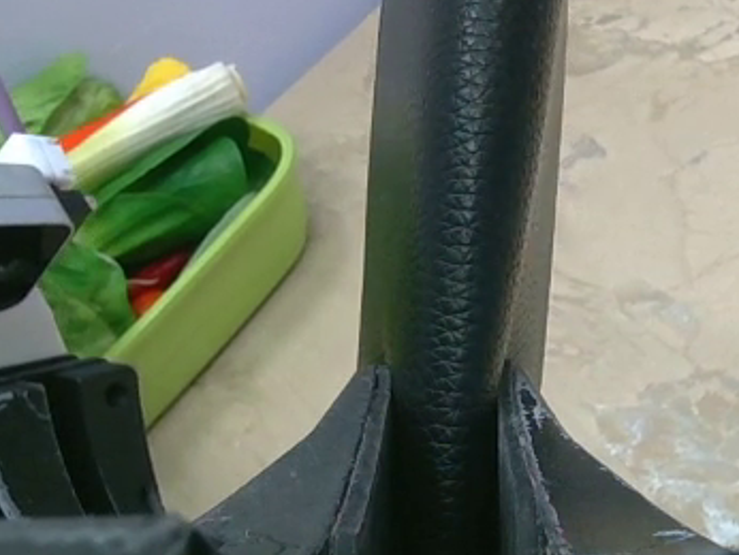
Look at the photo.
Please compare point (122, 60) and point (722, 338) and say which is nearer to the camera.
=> point (722, 338)
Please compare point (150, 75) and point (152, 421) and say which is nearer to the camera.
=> point (152, 421)
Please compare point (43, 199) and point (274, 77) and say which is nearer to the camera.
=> point (43, 199)
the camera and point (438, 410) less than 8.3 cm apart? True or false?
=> False
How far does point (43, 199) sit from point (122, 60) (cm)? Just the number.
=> 56.3
